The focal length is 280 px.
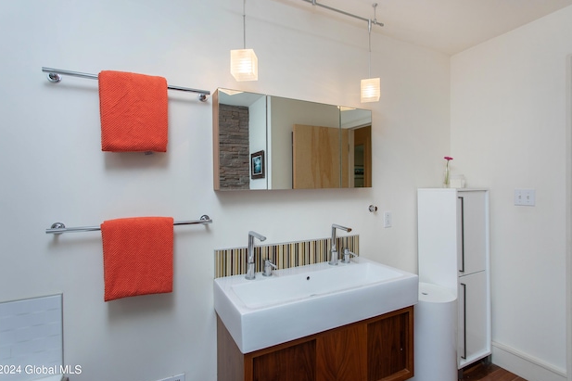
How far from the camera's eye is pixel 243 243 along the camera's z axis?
5.09 ft

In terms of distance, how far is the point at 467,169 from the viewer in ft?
7.53

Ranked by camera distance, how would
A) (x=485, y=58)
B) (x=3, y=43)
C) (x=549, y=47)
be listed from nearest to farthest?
(x=3, y=43)
(x=549, y=47)
(x=485, y=58)

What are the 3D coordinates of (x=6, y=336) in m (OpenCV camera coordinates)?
(-1.12, 0.58, 1.10)

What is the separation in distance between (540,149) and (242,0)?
6.98 feet

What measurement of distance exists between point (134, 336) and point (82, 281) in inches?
13.9

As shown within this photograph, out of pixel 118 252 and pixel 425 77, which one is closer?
pixel 118 252

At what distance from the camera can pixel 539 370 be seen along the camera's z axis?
1.85 metres

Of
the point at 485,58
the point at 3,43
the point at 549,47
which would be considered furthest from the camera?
the point at 485,58

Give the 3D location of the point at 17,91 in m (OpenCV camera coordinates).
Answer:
(-1.10, -0.41, 1.13)

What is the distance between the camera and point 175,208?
1397 millimetres

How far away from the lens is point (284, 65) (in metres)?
1.67

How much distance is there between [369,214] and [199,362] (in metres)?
1.39

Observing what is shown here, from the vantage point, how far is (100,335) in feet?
4.09

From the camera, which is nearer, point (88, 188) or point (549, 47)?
point (88, 188)

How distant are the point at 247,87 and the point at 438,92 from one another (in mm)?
1695

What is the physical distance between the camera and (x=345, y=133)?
1809 mm

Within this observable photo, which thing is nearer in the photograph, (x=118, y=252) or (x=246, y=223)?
(x=118, y=252)

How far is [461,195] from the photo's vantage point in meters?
1.97

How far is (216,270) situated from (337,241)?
0.81 metres

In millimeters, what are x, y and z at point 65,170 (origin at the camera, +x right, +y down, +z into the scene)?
(-959, -89, 1200)

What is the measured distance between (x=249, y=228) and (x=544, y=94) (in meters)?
2.12

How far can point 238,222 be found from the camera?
60.8 inches
